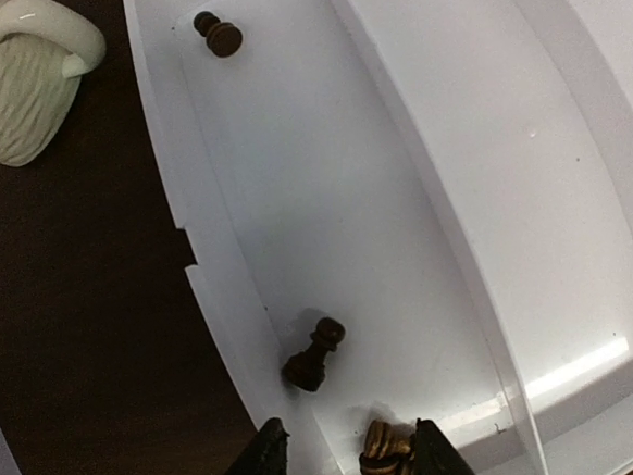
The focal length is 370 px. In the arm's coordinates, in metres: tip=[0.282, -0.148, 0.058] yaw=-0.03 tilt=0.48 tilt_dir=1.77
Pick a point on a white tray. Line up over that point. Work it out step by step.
White tray: at (435, 163)
Where the gripper would land: (364, 386)
Gap right in the image ≈ 0.027 m
Gap up in the image ≈ 0.088 m
Image right, in the arm's axes = (cos(yaw), sin(yaw)) = (cos(-0.03), sin(-0.03)) = (1.000, -0.030)
Image up, in the arm's axes = (-sin(yaw), cos(yaw)) = (0.030, 1.000)
Move = gap right * image right + gap up * image up = 0.027 * (1.000, -0.030) + 0.088 * (0.030, 1.000) = (0.030, 0.087) m
Target = tip + move = (0.282, -0.148) + (0.030, 0.087) = (0.312, -0.061) m
Distance to move = sqrt(0.030^2 + 0.087^2) = 0.092 m
Lined up before moving (within 0.02 m)? 0.092 >= 0.02, so no
